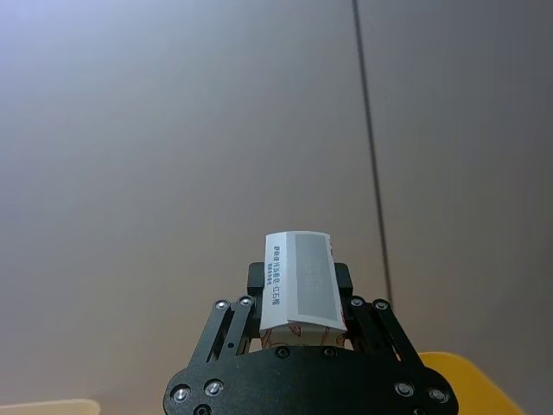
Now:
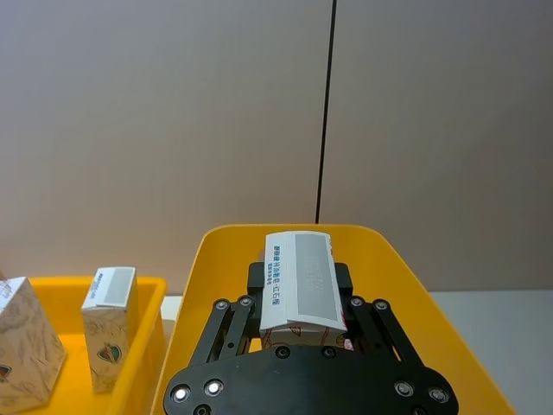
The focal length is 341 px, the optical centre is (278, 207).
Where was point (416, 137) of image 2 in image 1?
[476, 255]
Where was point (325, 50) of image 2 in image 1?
[373, 196]
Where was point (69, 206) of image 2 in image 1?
[166, 357]
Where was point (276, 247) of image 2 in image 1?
moved
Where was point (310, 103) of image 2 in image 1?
[368, 240]
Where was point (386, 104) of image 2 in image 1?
[438, 231]
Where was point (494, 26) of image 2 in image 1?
[518, 153]
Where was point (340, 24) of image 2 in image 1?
[381, 175]
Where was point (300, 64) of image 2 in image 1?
[353, 210]
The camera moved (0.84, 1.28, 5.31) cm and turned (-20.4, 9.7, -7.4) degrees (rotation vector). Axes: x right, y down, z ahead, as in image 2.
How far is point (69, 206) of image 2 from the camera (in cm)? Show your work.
Match in image 1: (166, 357)
Lens distortion: small
Corrected for the turn = (166, 357) rotated by (20.4, -9.7, 7.4) degrees = (99, 214)
Parallax in x = 99 - 69 = 30 px
Pixels from centre = 99 - 278 = -179 px
Depth = (focal length * move right - pixels from centre * move ahead) / parallax = (341 * 0.84 - (-179) * 5.31) / 30 = (286.44 - (-950.49)) / 30 = 1236.93 / 30 = 41.2 cm
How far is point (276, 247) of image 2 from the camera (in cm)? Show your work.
Match in image 1: it moved, so can't triangulate
Estimated depth ~ 16.8 cm
